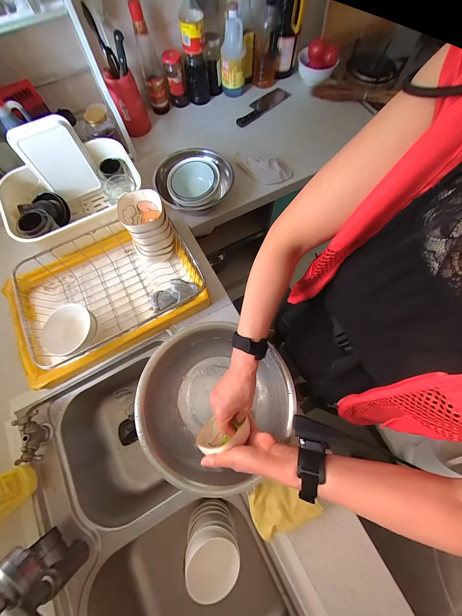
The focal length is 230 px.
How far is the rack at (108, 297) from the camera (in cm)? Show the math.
Edge pixels: (22, 324), (185, 244)
True size across the view ≈ 45.7 cm
Size in the image = √((185 - 22)² + (324 - 244)²) = 182 px
Distance = focal length × true size / size in the image = 230 × 45.7 / 182 = 57.8 cm
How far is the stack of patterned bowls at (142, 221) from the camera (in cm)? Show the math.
Edge pixels: (132, 191), (163, 261)
True size across the view ≈ 18.6 cm
Size in the image = √((163 - 132)² + (261 - 191)²) = 77 px
Distance = focal length × true size / size in the image = 230 × 18.6 / 77 = 55.6 cm
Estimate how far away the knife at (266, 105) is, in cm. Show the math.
Edge pixels: (236, 123), (285, 90)
True size across the view ≈ 22.4 cm
Size in the image = √((285 - 236)² + (123 - 90)²) = 59 px
Distance = focal length × true size / size in the image = 230 × 22.4 / 59 = 87.3 cm
